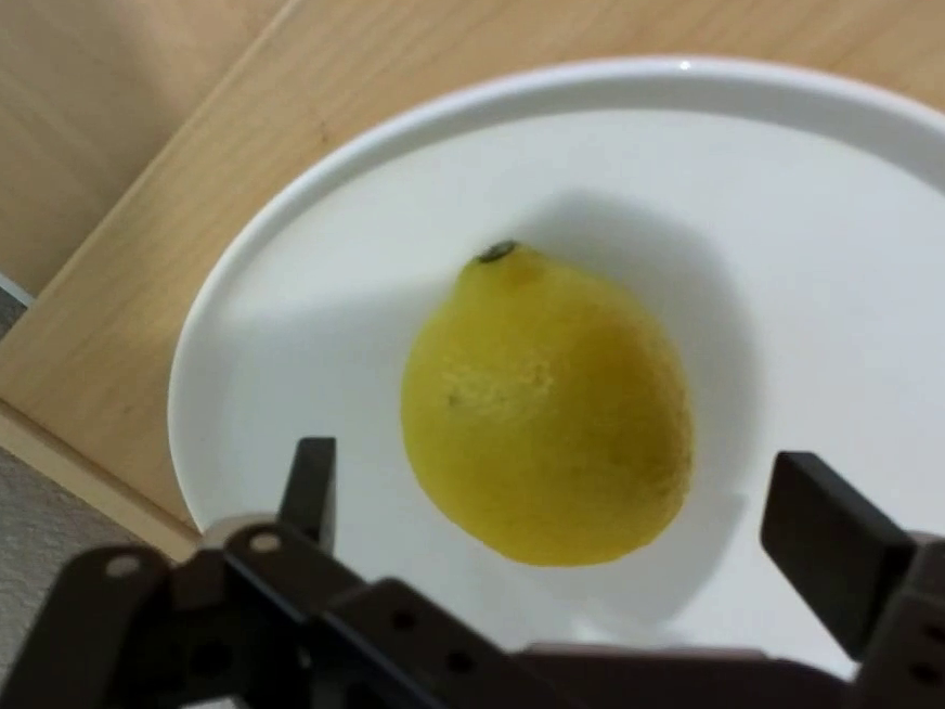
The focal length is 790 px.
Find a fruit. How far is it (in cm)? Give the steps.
Location: (549, 419)
Endpoints: (423, 325), (682, 505)
Size in pixels = √((682 − 423)² + (505 − 325)²) = 315 px
True size ≈ 7.4 cm
Depth = focal length × true size / size in pixels = 790 × 7.4 / 315 = 18.6 cm
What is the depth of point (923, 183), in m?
0.167
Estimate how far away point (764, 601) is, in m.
0.259
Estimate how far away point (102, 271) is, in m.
0.235
